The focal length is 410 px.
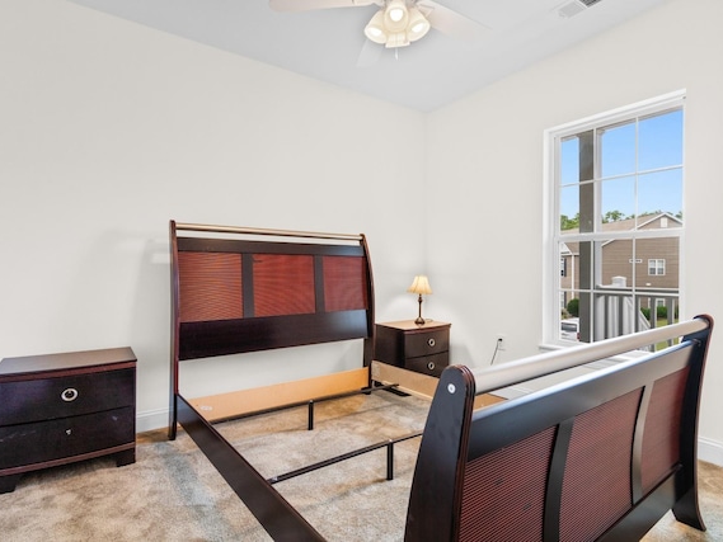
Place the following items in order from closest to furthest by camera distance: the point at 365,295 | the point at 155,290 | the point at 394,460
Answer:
the point at 394,460 → the point at 155,290 → the point at 365,295

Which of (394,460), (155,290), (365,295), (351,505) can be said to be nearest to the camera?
(351,505)

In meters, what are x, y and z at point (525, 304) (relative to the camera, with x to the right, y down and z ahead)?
(1.36, 0.28, 3.41)

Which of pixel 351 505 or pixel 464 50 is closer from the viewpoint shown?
pixel 351 505

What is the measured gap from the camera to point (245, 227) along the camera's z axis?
9.76 ft

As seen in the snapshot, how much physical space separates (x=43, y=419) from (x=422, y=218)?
11.3 ft

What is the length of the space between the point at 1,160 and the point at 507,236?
3595 mm

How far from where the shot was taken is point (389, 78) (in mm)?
3496

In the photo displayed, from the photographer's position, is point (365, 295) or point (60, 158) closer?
point (60, 158)

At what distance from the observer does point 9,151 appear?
7.64ft

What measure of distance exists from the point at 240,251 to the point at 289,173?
0.90 meters

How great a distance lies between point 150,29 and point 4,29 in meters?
0.81

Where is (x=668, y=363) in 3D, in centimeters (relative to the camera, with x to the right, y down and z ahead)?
(111, 33, 149)

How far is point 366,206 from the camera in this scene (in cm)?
388

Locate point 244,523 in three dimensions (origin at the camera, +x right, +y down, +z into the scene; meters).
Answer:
(-0.51, 1.10, 1.75)

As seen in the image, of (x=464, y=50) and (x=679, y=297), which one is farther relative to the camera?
(x=464, y=50)

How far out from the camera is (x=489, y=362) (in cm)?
369

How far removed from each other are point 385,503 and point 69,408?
1.72 meters

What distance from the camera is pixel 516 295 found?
3.47 meters

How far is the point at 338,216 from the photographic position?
146 inches

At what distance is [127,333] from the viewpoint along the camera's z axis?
2.71 m

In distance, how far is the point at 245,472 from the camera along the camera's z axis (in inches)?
61.4

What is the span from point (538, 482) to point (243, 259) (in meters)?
2.31
